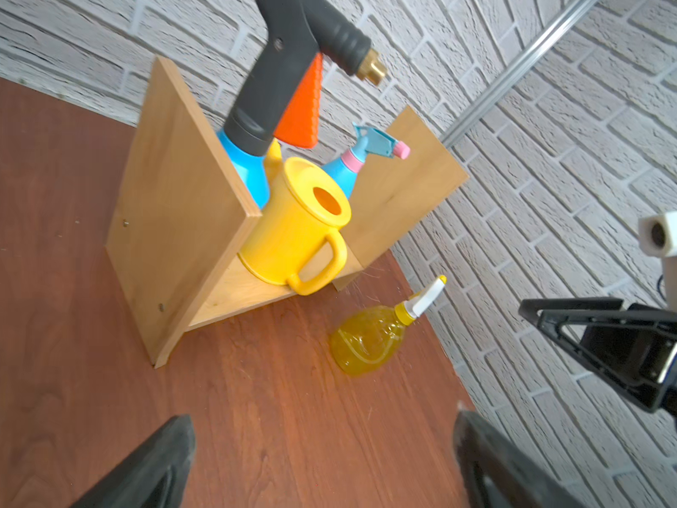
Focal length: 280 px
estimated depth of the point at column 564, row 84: 0.67 m
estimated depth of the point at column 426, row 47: 0.60 m
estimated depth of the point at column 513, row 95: 0.74 m
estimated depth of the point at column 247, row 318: 0.39 m
